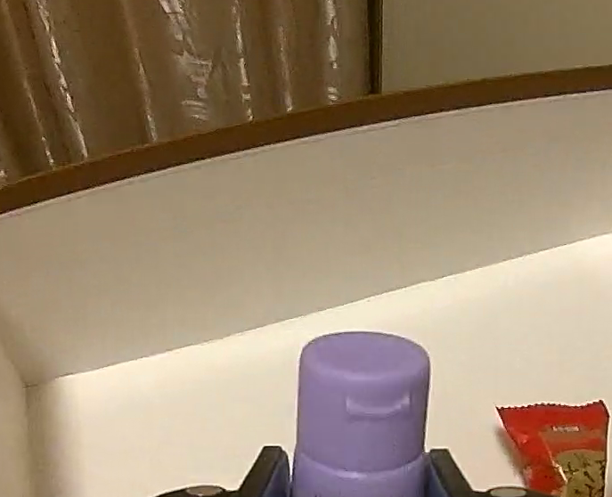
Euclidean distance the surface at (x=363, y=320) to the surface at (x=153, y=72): 103.1 cm.
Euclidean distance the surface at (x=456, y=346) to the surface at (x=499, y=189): 7.9 cm.
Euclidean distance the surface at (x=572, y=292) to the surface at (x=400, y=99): 14.8 cm.
